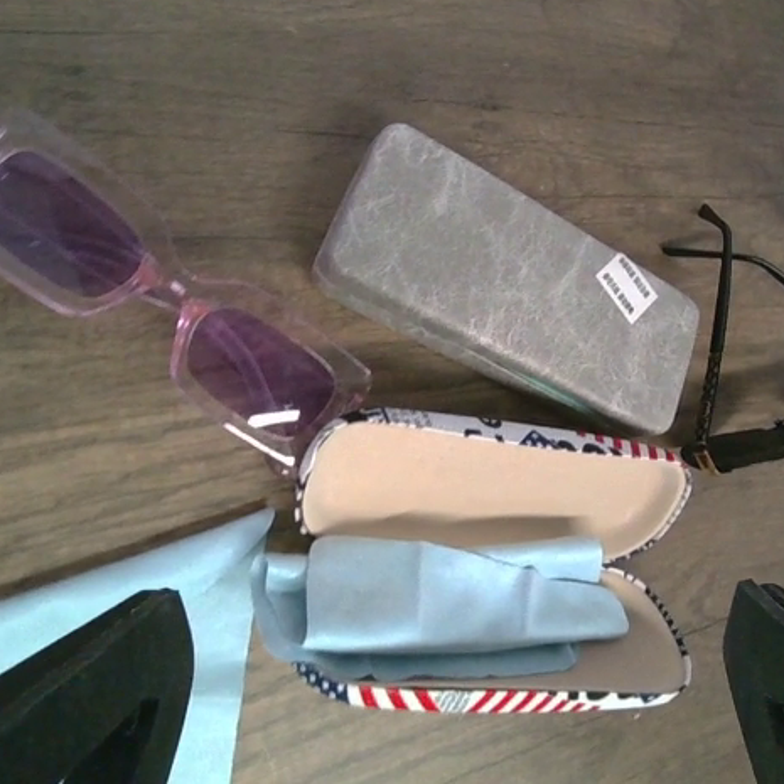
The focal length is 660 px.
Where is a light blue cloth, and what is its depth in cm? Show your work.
Position in the image: (359, 607)
Opposite edges: (439, 677), (440, 547)
Apparent size = sqrt((440 - 439)**2 + (677 - 547)**2) = 130 px
Physical size ~ 4.5 cm
Depth = focal length * physical size / apparent size = 660 * 4.5 / 130 = 22.8 cm
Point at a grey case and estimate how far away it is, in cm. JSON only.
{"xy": [439, 252], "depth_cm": 24.5}
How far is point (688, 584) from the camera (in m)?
0.318
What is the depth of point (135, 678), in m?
0.080
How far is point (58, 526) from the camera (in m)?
0.216
